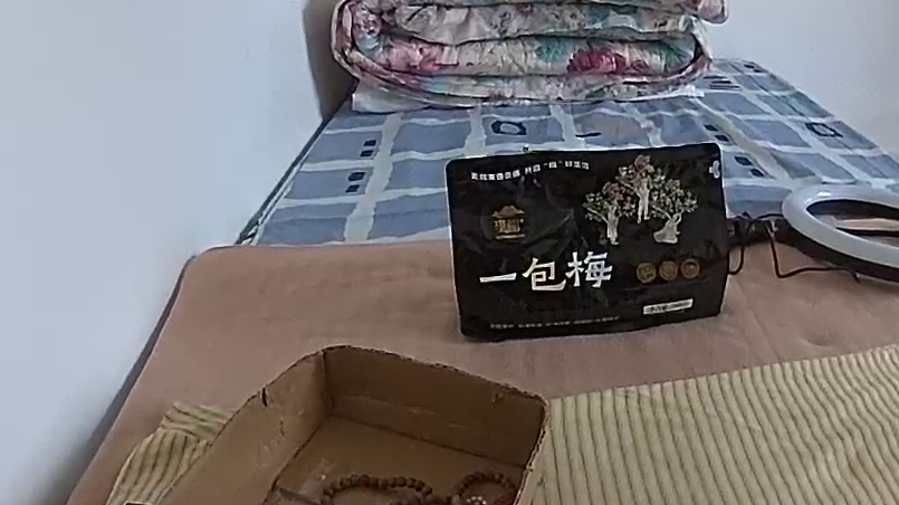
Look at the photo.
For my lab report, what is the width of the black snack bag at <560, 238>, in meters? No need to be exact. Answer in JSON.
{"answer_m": 0.15}
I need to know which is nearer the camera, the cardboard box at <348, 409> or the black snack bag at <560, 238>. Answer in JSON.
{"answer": "cardboard box"}
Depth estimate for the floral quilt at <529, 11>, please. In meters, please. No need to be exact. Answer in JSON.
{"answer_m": 1.17}
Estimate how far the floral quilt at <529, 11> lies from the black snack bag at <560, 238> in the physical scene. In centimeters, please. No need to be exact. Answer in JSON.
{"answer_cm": 79}
